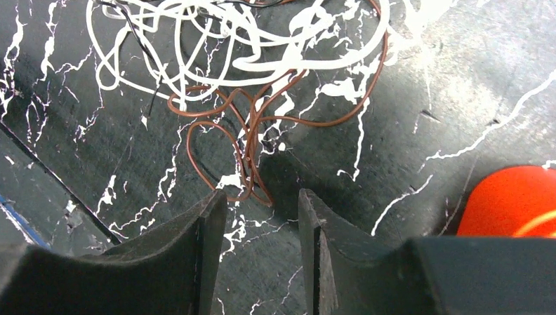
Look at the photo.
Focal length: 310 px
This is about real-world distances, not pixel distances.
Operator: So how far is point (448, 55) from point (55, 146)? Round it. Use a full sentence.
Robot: The segment joining point (448, 55) and point (55, 146) has a length of 28 cm.
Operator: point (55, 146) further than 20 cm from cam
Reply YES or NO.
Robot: YES
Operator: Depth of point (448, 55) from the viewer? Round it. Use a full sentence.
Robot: Point (448, 55) is at a depth of 14 cm.
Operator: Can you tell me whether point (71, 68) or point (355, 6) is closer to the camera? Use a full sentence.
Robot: For point (71, 68) versus point (355, 6), closer to the camera is point (355, 6).
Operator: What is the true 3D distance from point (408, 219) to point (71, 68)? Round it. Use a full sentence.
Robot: The actual distance between point (408, 219) and point (71, 68) is close to 24 cm.
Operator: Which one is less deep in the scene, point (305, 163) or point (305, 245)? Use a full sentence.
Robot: Depth-wise, of point (305, 163) and point (305, 245), the nearer is point (305, 245).
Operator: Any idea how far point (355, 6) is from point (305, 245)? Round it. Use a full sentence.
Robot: The straight-line distance between point (355, 6) and point (305, 245) is 11 cm.
